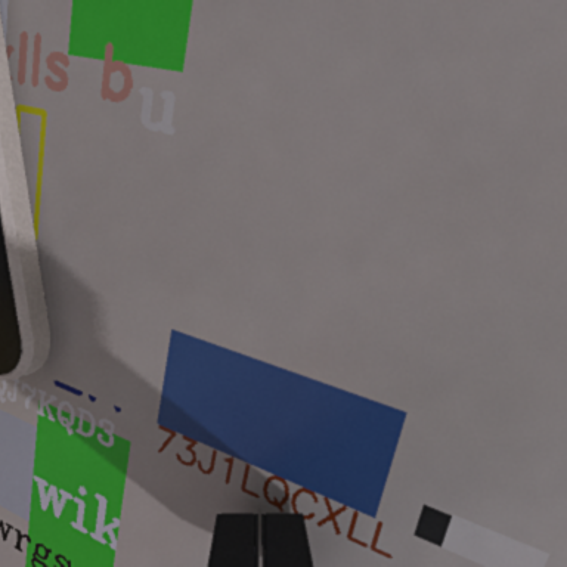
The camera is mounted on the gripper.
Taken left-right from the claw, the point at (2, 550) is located 7.3 cm to the left.
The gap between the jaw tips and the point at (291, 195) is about 7.1 cm.
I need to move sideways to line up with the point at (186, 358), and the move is 1.6 cm to the left.
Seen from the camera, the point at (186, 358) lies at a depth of 10.6 cm.
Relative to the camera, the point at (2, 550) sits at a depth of 14.2 cm.
